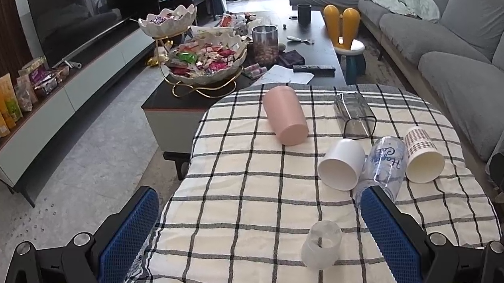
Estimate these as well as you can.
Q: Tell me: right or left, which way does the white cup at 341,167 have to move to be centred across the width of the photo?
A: Left.
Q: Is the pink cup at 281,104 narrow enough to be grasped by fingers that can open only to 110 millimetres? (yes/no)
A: Yes.
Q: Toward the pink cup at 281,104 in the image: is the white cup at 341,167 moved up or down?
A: Up.
